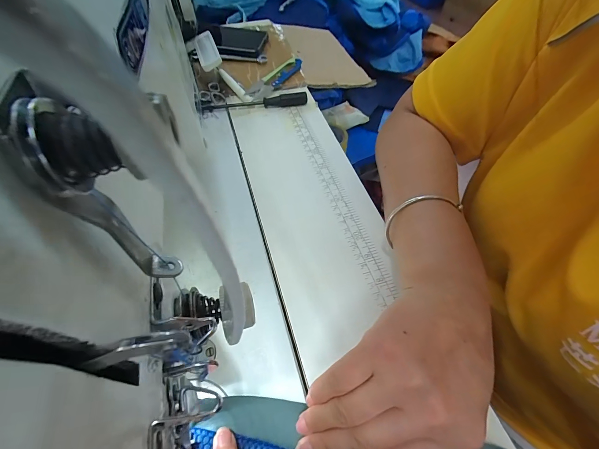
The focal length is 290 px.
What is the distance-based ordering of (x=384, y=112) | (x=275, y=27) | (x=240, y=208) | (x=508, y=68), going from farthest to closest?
(x=384, y=112) → (x=275, y=27) → (x=240, y=208) → (x=508, y=68)

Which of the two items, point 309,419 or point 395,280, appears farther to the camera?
point 395,280

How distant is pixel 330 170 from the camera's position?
0.336 metres

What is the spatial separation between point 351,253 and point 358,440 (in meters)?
0.149

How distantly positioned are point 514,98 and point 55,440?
2.980ft

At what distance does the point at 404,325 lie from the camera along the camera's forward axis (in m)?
0.168

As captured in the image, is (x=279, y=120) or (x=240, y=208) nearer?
(x=240, y=208)

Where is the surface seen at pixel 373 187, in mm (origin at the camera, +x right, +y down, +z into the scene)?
(269, -135, 1044)

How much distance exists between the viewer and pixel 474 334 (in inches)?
6.73

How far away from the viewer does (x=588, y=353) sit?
167mm

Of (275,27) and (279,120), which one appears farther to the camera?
(275,27)

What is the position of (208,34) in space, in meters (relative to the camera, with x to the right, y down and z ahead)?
(-0.113, -0.237, 0.358)

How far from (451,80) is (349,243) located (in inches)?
6.73

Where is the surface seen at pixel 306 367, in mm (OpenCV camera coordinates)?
(5, 109, 220)

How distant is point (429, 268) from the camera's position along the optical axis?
0.197 metres

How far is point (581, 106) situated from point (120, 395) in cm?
89.9

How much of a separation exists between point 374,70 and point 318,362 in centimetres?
83.4

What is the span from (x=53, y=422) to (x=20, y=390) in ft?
0.303

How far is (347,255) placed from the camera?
27.6cm

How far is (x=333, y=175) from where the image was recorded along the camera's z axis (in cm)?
33.2

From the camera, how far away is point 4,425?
1.779ft

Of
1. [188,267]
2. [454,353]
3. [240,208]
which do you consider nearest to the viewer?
[454,353]

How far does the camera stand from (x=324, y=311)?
24.8 centimetres
